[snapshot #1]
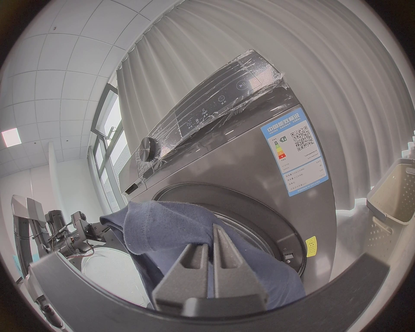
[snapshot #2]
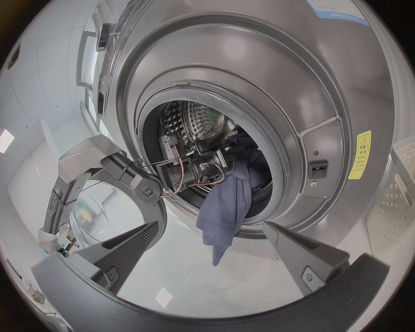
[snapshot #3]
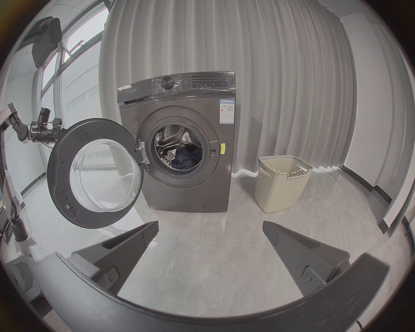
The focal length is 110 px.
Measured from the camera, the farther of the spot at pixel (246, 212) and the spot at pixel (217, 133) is the spot at pixel (246, 212).
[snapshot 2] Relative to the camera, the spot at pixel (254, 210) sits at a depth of 227 mm.
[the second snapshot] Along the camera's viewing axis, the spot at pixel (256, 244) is 283 mm out.
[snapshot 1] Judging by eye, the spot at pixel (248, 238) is 184 mm from the camera.
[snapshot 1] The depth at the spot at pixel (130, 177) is 324 mm.
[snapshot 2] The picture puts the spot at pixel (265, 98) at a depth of 84 mm.
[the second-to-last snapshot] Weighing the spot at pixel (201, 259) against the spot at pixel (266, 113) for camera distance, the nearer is the spot at pixel (266, 113).
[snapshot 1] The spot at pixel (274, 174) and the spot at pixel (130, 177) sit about 390 mm from each other.
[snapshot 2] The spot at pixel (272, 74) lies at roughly 68 mm from the camera.
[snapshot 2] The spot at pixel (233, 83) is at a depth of 89 mm.
